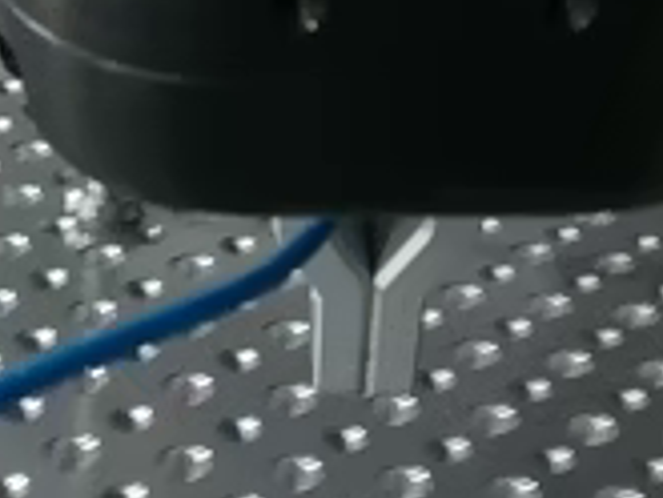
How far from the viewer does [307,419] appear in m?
0.23

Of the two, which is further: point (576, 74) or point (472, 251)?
point (472, 251)

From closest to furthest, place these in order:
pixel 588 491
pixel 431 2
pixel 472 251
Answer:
pixel 431 2, pixel 588 491, pixel 472 251

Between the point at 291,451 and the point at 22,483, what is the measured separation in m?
0.05

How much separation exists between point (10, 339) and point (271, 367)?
51mm

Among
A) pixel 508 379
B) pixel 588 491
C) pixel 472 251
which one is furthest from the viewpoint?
pixel 472 251

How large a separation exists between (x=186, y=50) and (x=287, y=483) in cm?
14.9

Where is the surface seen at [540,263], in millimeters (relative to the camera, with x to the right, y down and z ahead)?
(49, 3, 291)

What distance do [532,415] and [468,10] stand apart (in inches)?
6.84

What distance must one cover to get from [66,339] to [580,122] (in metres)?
0.17

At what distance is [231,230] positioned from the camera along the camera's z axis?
27.7 cm

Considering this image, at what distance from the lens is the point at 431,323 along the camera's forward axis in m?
0.26

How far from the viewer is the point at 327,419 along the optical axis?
0.23 meters

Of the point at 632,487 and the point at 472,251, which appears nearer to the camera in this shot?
the point at 632,487

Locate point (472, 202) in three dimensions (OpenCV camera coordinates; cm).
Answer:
(1.0, -0.3, 8.9)

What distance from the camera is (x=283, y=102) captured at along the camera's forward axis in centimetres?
8.2

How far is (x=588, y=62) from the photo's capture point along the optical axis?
0.267 feet

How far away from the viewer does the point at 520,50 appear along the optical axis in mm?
80

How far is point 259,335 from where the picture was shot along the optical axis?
0.25 meters

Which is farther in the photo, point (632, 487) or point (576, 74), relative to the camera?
point (632, 487)

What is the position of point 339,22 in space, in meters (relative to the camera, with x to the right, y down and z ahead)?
(0.000, -0.014, 0.078)

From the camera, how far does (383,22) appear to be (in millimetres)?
78
